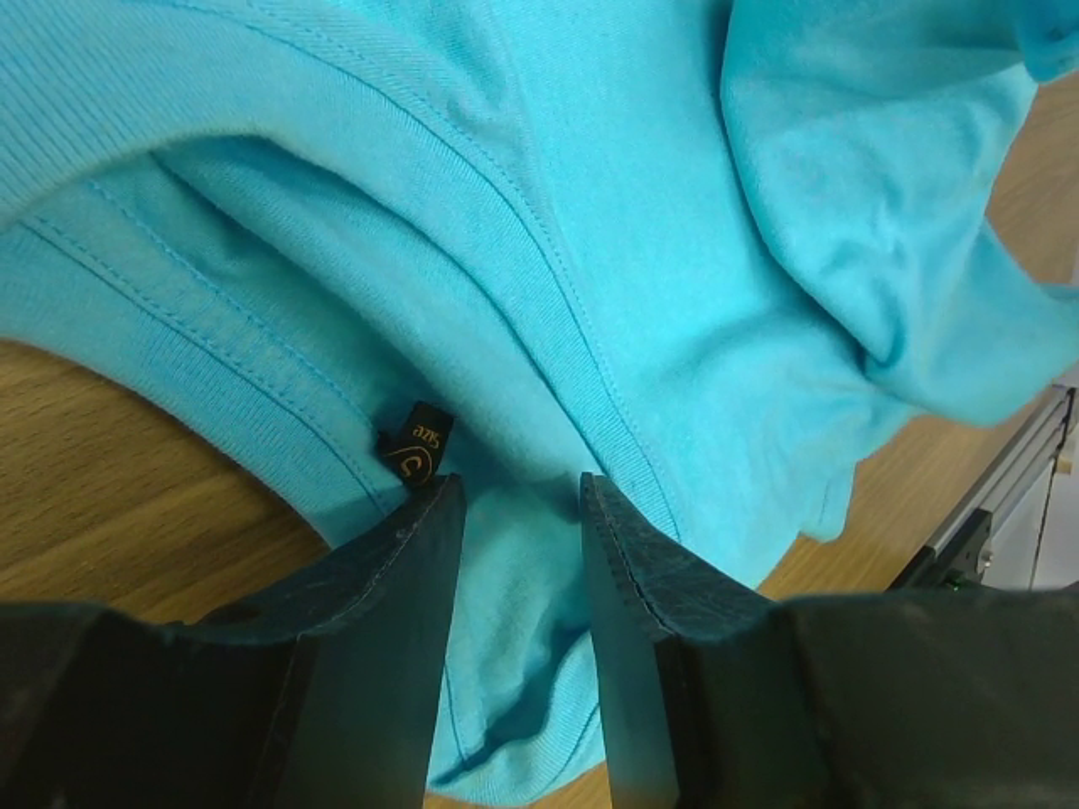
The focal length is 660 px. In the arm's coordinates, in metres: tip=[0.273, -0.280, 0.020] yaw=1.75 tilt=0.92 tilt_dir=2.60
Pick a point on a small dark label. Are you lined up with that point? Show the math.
Small dark label: at (413, 442)
Going straight down, the gripper lands at: (518, 485)
Gap right in the image ~ -0.025 m
Gap up in the image ~ 0.015 m
Image right, in the arm's axes = (cos(yaw), sin(yaw)) = (cos(1.75), sin(1.75)) = (-0.178, 0.984)
Image up, in the arm's axes = (-sin(yaw), cos(yaw)) = (-0.984, -0.178)
Move = gap right * image right + gap up * image up = -0.025 * (-0.178, 0.984) + 0.015 * (-0.984, -0.178) = (-0.010, -0.027) m
Goal = tip + move = (0.273, -0.280) + (-0.010, -0.027) = (0.263, -0.307) m
Distance to move = sqrt((-0.010)**2 + (-0.027)**2) = 0.029 m
Lined up (within 0.02 m)? 0.029 >= 0.02, so no
